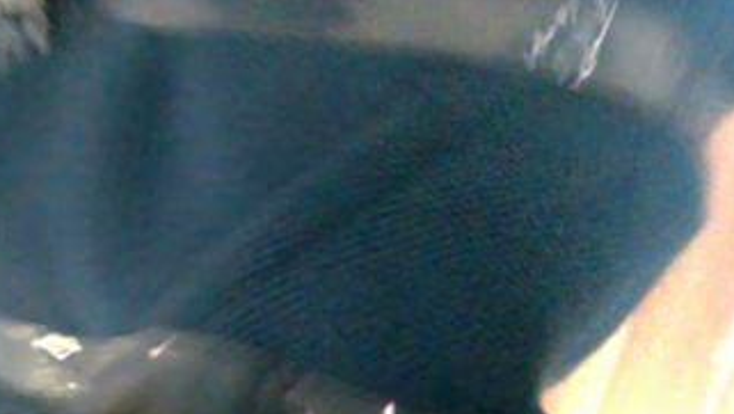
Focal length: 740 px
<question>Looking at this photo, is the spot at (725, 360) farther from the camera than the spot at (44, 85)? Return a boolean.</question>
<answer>true</answer>
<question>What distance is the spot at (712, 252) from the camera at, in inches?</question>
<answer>about 10.2in</answer>
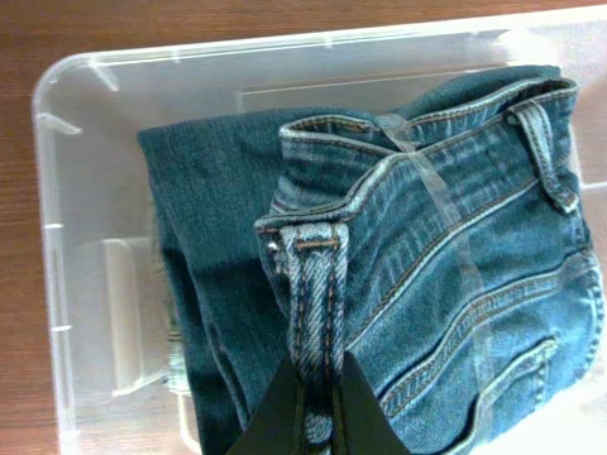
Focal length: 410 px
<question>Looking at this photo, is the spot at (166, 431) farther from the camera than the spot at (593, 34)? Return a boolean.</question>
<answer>true</answer>
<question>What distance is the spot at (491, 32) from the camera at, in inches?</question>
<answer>about 8.5in</answer>
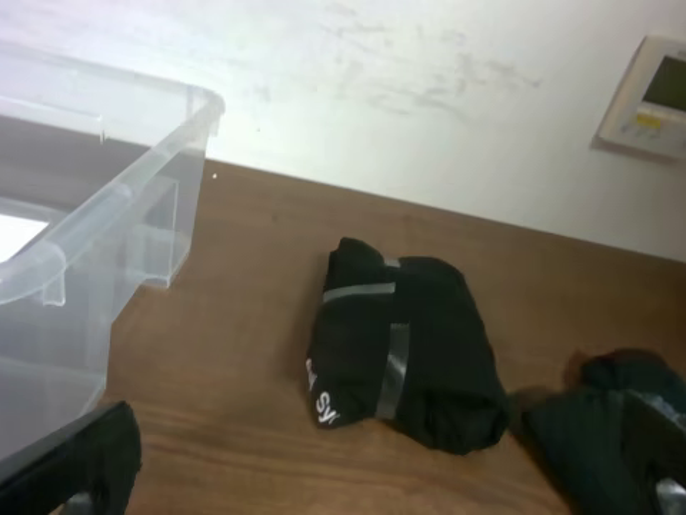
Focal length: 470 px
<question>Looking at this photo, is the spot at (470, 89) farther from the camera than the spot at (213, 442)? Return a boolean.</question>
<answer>true</answer>
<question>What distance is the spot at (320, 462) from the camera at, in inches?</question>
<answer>about 10.7in</answer>
